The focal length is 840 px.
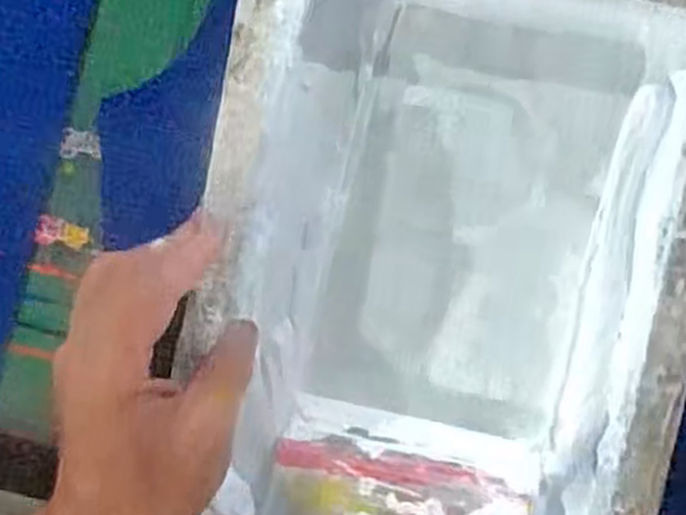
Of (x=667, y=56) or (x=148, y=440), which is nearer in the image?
(x=148, y=440)

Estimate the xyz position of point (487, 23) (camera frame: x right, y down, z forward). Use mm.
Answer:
(74, -120, 435)

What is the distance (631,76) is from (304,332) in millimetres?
213

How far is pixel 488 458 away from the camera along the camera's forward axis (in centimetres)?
44.0

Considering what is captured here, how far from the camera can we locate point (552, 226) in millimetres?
441

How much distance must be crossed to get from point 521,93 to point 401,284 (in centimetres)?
11.7

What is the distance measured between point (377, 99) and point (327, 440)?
179mm

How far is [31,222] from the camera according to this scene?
0.47m

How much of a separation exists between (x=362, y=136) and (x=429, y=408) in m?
0.15

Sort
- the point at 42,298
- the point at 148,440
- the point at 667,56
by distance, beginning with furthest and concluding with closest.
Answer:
the point at 42,298 > the point at 667,56 > the point at 148,440

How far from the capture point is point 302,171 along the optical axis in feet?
1.46

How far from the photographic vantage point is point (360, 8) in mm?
438

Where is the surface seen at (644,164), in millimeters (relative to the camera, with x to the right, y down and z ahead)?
(152, -47, 430)

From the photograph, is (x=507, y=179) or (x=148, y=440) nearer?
(x=148, y=440)

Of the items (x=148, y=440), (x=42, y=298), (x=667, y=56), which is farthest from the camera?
(x=42, y=298)

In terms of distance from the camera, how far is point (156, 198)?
0.46m

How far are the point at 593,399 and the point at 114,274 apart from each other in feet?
0.81

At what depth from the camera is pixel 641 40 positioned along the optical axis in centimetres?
42.6

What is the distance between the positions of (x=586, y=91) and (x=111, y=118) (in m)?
0.25

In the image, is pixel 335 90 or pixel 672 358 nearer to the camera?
pixel 672 358

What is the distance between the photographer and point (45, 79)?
1.517 feet

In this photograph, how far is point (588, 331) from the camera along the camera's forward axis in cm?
43.8

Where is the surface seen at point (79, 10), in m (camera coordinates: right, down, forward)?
(-0.145, -0.135, 0.459)
